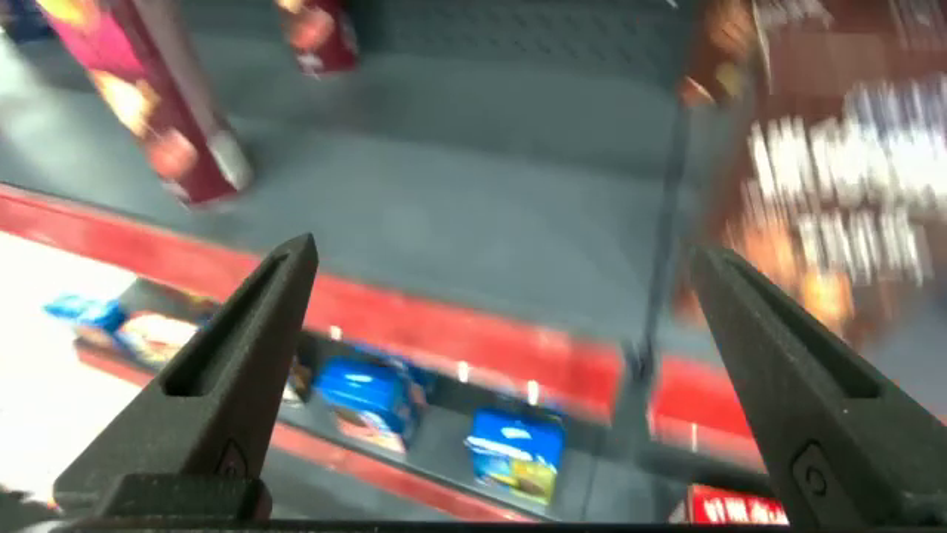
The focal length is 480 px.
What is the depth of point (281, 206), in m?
0.367
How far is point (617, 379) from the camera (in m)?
0.267
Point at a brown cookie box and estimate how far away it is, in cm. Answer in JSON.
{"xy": [126, 39], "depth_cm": 27.7}
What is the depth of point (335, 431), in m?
0.669
